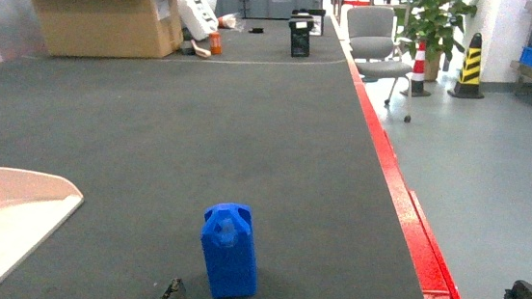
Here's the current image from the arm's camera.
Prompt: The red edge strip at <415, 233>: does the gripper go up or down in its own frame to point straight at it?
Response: down

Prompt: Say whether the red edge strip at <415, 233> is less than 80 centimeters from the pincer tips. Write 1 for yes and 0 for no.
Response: 1

